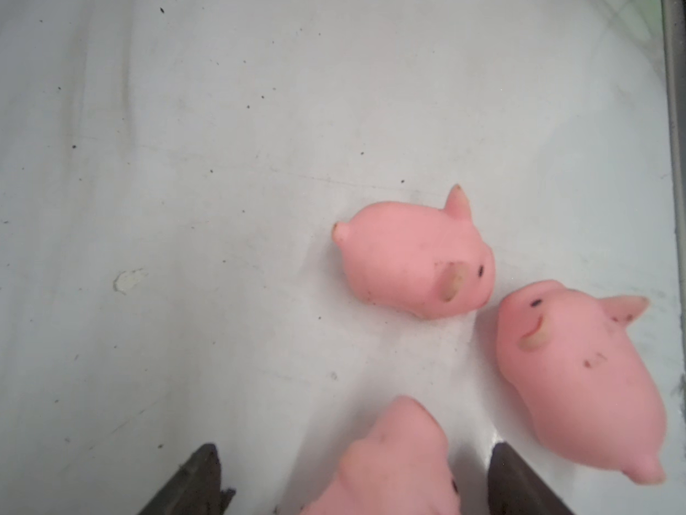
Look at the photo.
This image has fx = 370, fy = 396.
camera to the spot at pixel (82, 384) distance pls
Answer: The spot at pixel (82, 384) appears at a camera distance of 11.1cm.
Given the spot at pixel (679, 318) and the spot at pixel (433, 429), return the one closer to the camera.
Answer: Comparing the spot at pixel (679, 318) with the spot at pixel (433, 429), the nearer to the camera is the spot at pixel (433, 429).
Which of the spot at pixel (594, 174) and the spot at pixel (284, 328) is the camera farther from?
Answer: Between the spot at pixel (594, 174) and the spot at pixel (284, 328), the one lying at greater depth is the spot at pixel (594, 174).
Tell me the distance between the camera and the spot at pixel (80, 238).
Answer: The spot at pixel (80, 238) sits 13.1cm from the camera.
